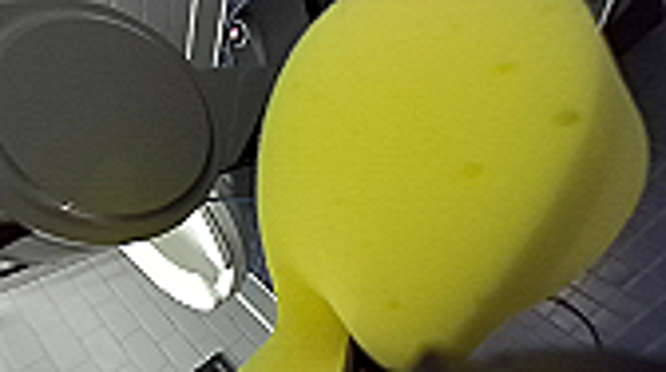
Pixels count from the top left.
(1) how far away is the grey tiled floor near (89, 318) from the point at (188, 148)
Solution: Just about 126.8 centimetres.
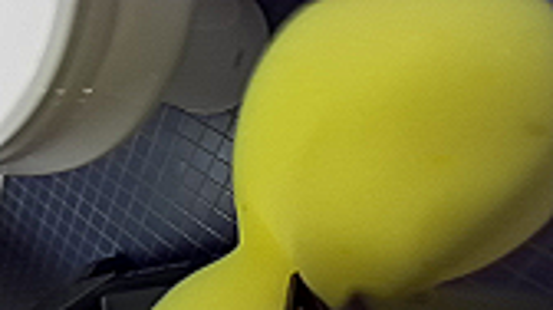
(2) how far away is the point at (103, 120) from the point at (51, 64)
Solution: Just about 5.6 centimetres.
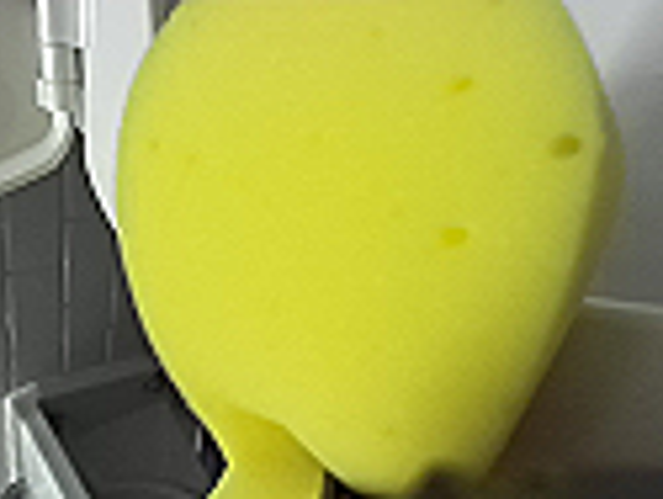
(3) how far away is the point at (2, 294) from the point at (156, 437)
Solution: Just about 43.5 centimetres.
